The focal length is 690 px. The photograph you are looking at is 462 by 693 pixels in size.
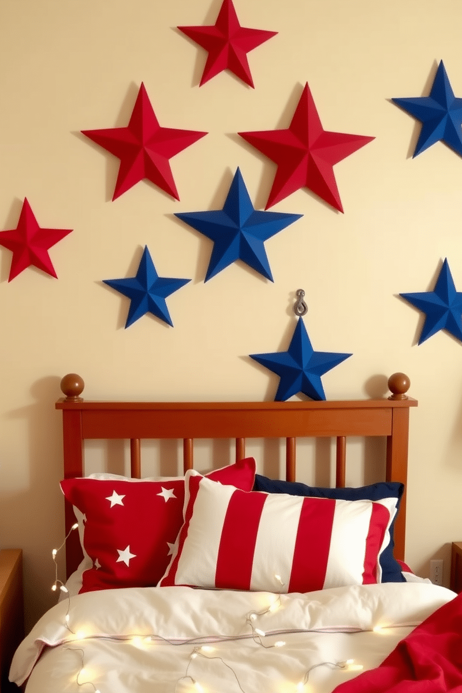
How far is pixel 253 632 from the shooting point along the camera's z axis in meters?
1.58

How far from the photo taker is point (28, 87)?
2.15m

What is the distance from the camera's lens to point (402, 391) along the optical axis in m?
2.21

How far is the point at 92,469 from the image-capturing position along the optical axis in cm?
224

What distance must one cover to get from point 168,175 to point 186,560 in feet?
3.82

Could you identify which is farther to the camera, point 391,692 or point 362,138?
point 362,138

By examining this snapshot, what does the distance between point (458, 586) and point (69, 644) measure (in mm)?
1389

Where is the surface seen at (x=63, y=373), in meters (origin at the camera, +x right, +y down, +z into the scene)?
(-0.54, 0.09, 2.22)

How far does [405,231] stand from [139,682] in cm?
159

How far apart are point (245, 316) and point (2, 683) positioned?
4.25 feet

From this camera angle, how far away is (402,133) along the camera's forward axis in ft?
7.44

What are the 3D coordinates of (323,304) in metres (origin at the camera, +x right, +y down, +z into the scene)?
(0.30, -0.14, 2.27)

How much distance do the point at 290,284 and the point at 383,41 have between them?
32.6 inches

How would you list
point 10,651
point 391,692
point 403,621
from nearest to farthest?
1. point 391,692
2. point 403,621
3. point 10,651

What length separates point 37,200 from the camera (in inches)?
85.5

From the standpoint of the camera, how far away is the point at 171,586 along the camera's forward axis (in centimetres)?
179

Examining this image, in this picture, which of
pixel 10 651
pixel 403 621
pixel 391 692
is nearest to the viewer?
pixel 391 692

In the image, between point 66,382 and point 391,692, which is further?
point 66,382

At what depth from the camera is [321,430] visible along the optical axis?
2.21m

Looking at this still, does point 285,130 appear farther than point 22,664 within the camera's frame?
Yes

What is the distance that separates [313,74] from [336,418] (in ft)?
3.61

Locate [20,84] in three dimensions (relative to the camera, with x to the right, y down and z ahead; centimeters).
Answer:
(-64, -80, 214)

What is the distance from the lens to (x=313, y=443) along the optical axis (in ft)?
7.54
